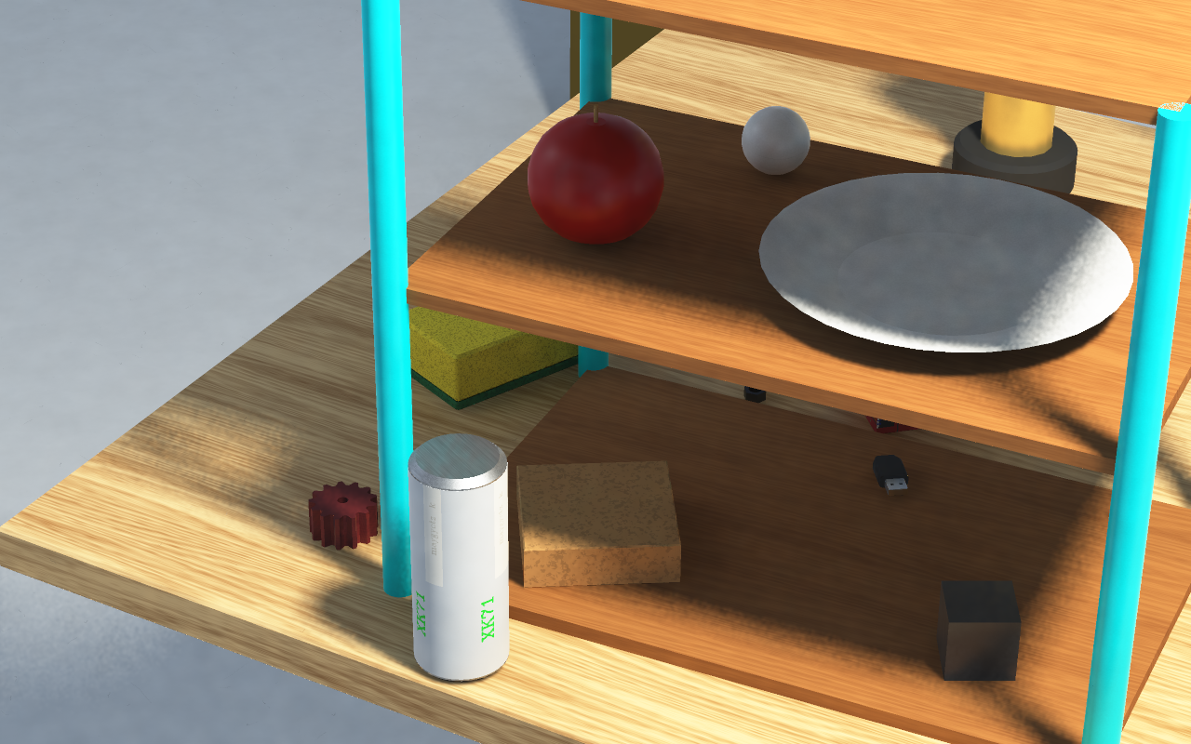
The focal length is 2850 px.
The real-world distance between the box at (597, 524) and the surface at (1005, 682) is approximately 25 cm.
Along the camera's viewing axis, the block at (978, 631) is 154 cm out.
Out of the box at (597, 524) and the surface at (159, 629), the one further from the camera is the surface at (159, 629).
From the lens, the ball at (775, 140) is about 163 cm away.
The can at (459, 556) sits 152 cm from the camera.
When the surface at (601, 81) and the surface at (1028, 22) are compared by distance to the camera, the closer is the surface at (1028, 22).
